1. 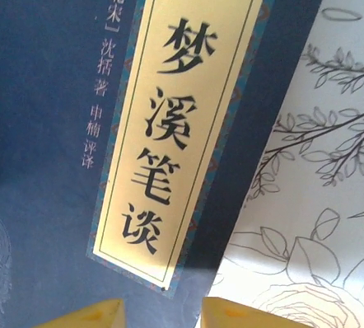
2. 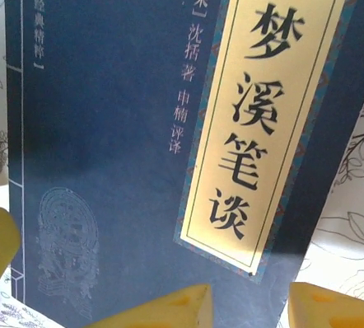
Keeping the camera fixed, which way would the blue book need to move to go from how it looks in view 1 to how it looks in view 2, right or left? right
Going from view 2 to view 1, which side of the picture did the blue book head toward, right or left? left
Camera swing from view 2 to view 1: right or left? right
